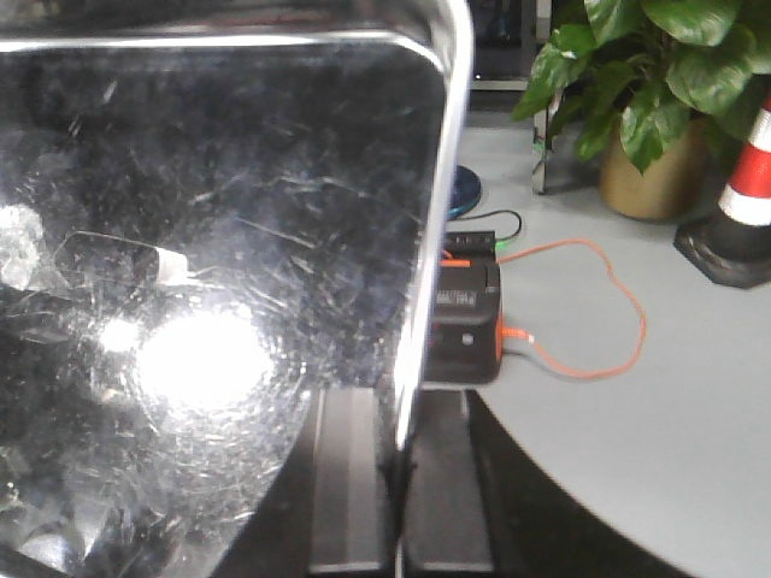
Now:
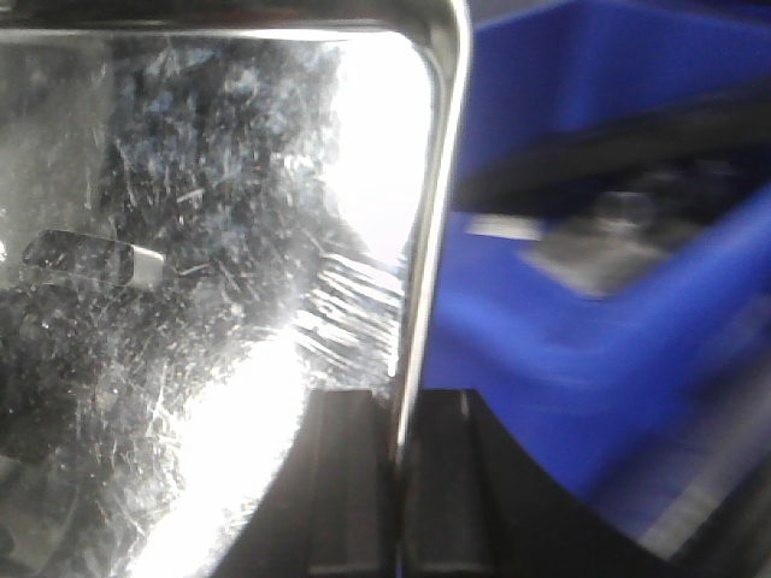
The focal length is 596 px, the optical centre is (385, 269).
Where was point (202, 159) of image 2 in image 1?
[212, 163]
